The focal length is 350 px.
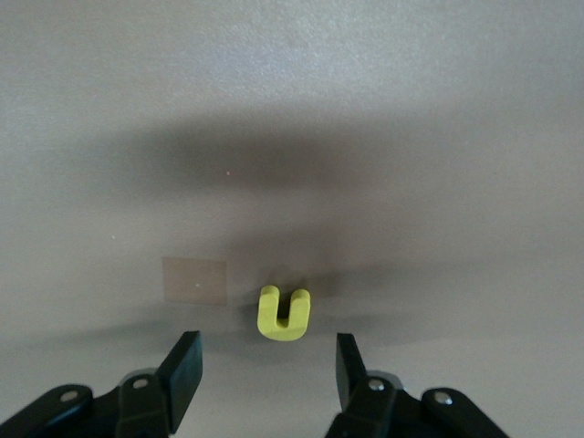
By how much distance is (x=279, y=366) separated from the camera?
7.03 inches

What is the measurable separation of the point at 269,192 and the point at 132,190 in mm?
59

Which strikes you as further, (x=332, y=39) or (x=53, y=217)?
(x=53, y=217)

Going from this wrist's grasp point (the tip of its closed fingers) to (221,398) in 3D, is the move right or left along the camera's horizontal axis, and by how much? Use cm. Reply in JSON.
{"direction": "left", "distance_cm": 2.8}

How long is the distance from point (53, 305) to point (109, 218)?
0.057 meters

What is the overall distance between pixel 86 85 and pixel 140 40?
0.095ft

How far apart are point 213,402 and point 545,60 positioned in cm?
21.6

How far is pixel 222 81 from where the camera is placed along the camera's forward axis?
137mm

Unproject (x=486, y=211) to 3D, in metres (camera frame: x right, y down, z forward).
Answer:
(0.083, -0.004, 0.151)

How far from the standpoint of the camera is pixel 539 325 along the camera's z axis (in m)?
0.168

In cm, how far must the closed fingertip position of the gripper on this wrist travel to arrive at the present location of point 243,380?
3.3

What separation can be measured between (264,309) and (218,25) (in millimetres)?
118

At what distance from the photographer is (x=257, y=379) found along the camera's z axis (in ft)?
0.595

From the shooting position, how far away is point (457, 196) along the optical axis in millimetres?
149

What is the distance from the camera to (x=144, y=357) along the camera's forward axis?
0.179 m

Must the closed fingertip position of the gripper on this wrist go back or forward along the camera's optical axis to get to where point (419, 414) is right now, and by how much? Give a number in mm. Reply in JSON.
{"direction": "back", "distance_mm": 60}

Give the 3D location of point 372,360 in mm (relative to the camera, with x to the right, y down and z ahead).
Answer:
(39, 70, 176)

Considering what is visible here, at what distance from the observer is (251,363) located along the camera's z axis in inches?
7.02

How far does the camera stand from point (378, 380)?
0.112 m

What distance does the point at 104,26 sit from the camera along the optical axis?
132 mm

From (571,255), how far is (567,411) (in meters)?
0.090

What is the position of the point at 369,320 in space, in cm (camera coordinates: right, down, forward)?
(3.6, 4.8, 16.9)

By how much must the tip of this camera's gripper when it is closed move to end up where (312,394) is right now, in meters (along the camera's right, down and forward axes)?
(0.020, 0.031, 0.020)
